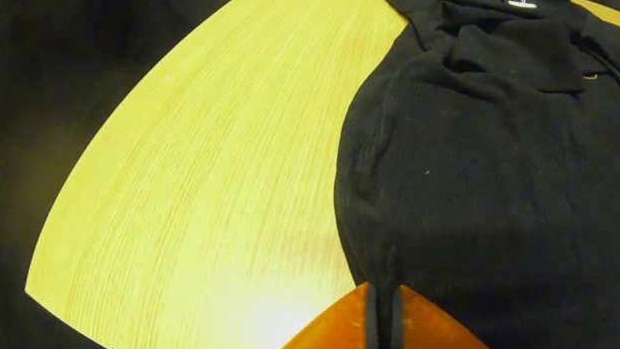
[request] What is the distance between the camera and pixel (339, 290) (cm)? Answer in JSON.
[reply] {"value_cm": 13.9}
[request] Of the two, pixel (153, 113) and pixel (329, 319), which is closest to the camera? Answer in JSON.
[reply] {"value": "pixel (329, 319)"}
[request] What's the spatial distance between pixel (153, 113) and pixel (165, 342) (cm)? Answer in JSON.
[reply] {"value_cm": 19.3}
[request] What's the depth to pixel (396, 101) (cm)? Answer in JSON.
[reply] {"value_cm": 19.5}
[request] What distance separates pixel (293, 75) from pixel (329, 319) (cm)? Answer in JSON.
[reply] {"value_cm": 20.5}
